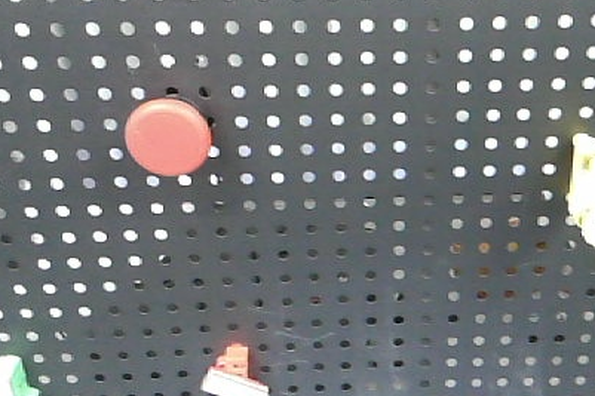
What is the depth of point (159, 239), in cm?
38.9
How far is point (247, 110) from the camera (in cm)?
35.9
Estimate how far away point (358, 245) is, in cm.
40.1
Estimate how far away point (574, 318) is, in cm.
42.7
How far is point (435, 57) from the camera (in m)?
0.355
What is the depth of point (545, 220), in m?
0.397
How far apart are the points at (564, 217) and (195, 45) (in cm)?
21.1
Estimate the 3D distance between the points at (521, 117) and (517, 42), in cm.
3.9
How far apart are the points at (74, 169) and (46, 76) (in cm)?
4.9
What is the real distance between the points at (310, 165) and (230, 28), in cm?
7.9
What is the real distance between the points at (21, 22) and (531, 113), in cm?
24.6
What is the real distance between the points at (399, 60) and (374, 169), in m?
0.060
